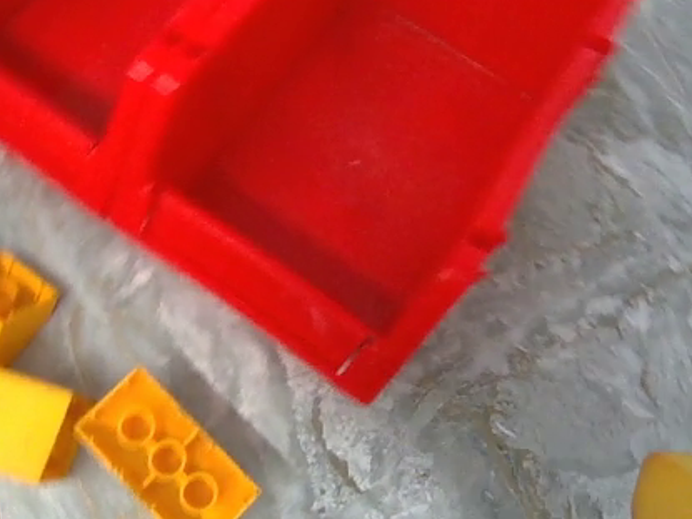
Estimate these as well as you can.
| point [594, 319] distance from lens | 28.8 centimetres |
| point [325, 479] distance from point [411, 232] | 10.8 centimetres |
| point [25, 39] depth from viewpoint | 28.8 centimetres |
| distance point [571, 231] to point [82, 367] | 21.8 centimetres |
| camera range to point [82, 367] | 25.5 centimetres |
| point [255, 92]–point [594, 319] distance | 17.6 centimetres |
